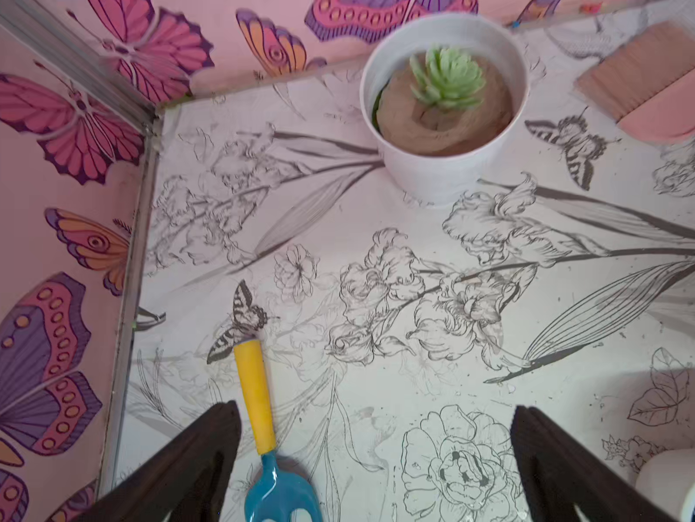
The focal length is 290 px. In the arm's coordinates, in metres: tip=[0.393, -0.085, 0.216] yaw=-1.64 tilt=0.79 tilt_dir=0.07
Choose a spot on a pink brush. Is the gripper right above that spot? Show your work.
Pink brush: at (666, 88)
Spot straight below the gripper: (411, 379)
Offset right in the image: about 0.279 m
Offset up in the image: about 0.269 m
Image right, in the arm's axes = (cos(yaw), sin(yaw)) = (cos(-1.64), sin(-1.64)) = (-0.069, -0.998)
Image up, in the arm's axes = (-sin(yaw), cos(yaw)) = (0.998, -0.069)
Move = offset right * image right + offset up * image up = 0.279 * (-0.069, -0.998) + 0.269 * (0.998, -0.069) = (0.249, -0.297) m
New position = tip + move = (0.393, -0.085) + (0.249, -0.297) = (0.642, -0.382) m
Length of the move = sqrt(0.249^2 + (-0.297)^2) = 0.388 m
Lined up (within 0.02 m)? 0.388 >= 0.02, so no
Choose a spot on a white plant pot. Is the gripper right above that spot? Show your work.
White plant pot: at (435, 180)
Spot straight below the gripper: (411, 379)
Offset right in the image: about 0.031 m
Offset up in the image: about 0.151 m
Image right, in the arm's axes = (cos(yaw), sin(yaw)) = (cos(-1.64), sin(-1.64)) = (-0.069, -0.998)
Image up, in the arm's axes = (-sin(yaw), cos(yaw)) = (0.998, -0.069)
Move = offset right * image right + offset up * image up = 0.031 * (-0.069, -0.998) + 0.151 * (0.998, -0.069) = (0.149, -0.041) m
New position = tip + move = (0.393, -0.085) + (0.149, -0.041) = (0.542, -0.126) m
Length of the move = sqrt(0.149^2 + (-0.041)^2) = 0.155 m
Lined up (within 0.02 m)? 0.155 >= 0.02, so no
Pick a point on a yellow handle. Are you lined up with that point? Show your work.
Yellow handle: at (247, 350)
Spot straight below the gripper: (411, 379)
Offset right in the image: about -0.165 m
Offset up in the image: about 0.027 m
Image right, in the arm's axes = (cos(yaw), sin(yaw)) = (cos(-1.64), sin(-1.64)) = (-0.069, -0.998)
Image up, in the arm's axes = (-sin(yaw), cos(yaw)) = (0.998, -0.069)
Move = offset right * image right + offset up * image up = -0.165 * (-0.069, -0.998) + 0.027 * (0.998, -0.069) = (0.038, 0.163) m
New position = tip + move = (0.393, -0.085) + (0.038, 0.163) = (0.431, 0.078) m
Length of the move = sqrt(0.038^2 + 0.163^2) = 0.167 m
Lined up (within 0.02 m)? 0.167 >= 0.02, so no
